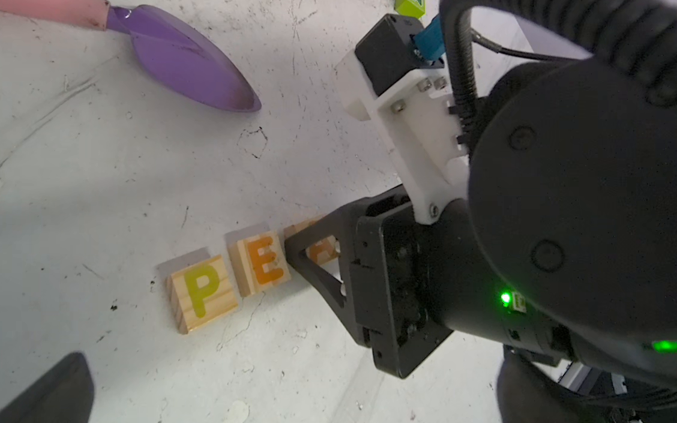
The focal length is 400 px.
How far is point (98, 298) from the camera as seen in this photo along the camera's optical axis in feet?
0.656

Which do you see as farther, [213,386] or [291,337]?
[291,337]

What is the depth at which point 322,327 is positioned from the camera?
275mm

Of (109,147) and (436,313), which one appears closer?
(436,313)

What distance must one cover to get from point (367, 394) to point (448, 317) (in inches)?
4.55

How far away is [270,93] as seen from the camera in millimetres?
302

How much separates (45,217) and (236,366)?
0.126 metres

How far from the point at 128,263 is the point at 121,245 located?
0.010 meters

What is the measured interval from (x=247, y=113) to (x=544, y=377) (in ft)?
0.788

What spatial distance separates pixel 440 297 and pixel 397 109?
83mm

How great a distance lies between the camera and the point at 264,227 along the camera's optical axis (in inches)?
10.61

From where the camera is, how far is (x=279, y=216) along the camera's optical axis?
0.912 feet

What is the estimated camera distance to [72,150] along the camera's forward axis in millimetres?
206

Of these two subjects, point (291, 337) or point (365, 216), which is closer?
point (365, 216)

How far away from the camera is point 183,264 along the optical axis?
230mm

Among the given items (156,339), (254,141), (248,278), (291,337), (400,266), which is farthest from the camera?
(254,141)

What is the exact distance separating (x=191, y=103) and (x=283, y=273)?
12.2cm

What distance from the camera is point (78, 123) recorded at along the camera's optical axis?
0.694 feet

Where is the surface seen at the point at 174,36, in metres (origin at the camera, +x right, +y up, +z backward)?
(-0.103, 0.103, -0.233)

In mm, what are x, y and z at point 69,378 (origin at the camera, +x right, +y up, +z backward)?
(-57, -33, -87)

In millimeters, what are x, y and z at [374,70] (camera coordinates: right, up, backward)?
(17, 64, -191)

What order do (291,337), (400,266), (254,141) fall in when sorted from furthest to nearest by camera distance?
(254,141) → (291,337) → (400,266)

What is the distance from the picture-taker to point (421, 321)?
0.650 ft
